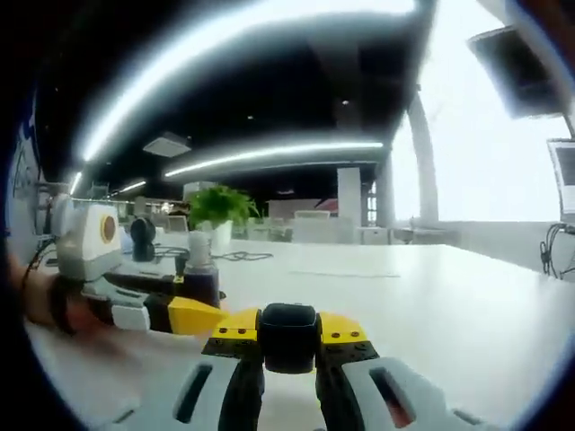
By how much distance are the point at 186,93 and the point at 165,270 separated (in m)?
2.704

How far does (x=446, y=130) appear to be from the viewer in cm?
121.6

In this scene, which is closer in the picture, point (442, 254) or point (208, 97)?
point (442, 254)

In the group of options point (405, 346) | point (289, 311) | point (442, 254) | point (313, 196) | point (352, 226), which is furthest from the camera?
point (313, 196)

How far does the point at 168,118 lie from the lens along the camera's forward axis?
2301mm

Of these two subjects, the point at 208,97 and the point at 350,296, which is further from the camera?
the point at 208,97

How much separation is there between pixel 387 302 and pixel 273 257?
1.488 feet

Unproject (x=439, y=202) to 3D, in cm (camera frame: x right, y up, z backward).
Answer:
(157.2, 20.2, -165.3)

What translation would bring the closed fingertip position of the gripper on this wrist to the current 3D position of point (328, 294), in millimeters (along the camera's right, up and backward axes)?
(46, -79, -195)

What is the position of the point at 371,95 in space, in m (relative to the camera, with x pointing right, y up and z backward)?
(1.105, 1.855, -2.207)

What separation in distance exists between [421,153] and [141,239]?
2811 mm

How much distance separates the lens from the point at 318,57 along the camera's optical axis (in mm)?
1543

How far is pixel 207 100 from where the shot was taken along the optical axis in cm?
213.3

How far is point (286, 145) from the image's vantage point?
12.427 ft

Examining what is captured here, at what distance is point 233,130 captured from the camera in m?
3.129

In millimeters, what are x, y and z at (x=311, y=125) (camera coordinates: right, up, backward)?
(260, 1712, -3094)

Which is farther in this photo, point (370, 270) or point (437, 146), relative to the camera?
point (437, 146)

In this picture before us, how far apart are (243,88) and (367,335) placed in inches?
109.54

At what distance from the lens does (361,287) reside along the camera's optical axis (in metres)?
0.347

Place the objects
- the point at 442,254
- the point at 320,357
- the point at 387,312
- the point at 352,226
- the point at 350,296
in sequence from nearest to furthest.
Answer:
1. the point at 320,357
2. the point at 387,312
3. the point at 350,296
4. the point at 442,254
5. the point at 352,226

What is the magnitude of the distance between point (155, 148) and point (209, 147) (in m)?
1.250

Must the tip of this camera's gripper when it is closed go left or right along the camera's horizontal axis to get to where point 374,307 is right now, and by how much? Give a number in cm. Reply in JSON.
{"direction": "right", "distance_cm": 10.9}

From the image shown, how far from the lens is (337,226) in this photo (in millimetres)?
1414

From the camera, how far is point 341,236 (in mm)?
1393

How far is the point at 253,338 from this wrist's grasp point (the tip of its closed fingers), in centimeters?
6.4

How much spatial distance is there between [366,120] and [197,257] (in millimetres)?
3548

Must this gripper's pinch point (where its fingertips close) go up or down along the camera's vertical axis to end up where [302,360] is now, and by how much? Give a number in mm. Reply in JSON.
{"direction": "down", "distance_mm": 20}
